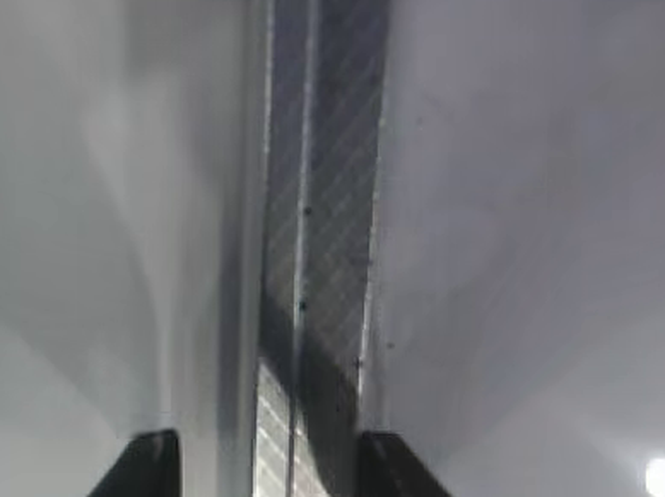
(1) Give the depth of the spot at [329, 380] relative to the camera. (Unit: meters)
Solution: The spot at [329, 380] lies at roughly 0.129 meters from the camera.
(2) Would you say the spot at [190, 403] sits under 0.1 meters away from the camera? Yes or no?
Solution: No.
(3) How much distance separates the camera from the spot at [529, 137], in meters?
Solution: The spot at [529, 137] appears at a camera distance of 0.127 meters.
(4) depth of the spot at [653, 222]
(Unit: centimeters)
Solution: From the viewpoint of this photo, the spot at [653, 222] is 13.7 centimeters away.
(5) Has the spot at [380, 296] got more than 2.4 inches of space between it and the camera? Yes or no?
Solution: Yes.
